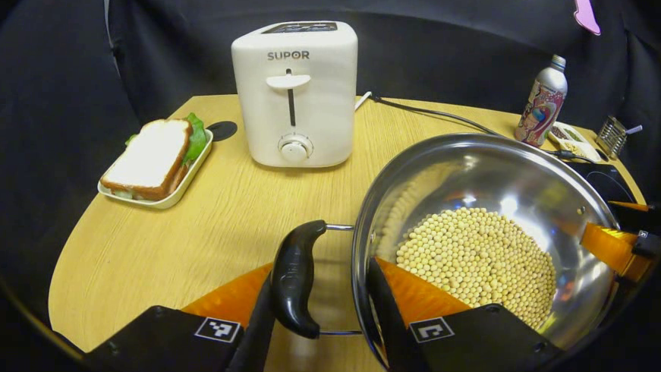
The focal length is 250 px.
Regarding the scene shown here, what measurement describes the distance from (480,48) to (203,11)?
62.4cm

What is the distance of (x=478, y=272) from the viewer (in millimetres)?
153

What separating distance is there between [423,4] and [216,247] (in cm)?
58.5

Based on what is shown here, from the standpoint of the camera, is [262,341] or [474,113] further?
[474,113]

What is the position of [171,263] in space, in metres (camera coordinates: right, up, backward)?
(-0.134, -0.078, -0.166)

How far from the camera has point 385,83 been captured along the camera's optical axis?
1.560 ft

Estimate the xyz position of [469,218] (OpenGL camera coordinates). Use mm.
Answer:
(127, -36, -196)

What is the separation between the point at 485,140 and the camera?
0.609 ft

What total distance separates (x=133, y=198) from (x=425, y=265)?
0.283 metres

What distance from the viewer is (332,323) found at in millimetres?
147

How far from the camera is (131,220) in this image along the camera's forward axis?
19.0 centimetres

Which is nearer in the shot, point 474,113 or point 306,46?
point 306,46

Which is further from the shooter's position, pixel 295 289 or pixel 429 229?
pixel 429 229

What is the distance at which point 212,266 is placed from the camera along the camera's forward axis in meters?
0.170

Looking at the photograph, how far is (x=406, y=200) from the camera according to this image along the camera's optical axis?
182mm

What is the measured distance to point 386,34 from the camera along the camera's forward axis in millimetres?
396

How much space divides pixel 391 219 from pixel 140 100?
23.92 inches
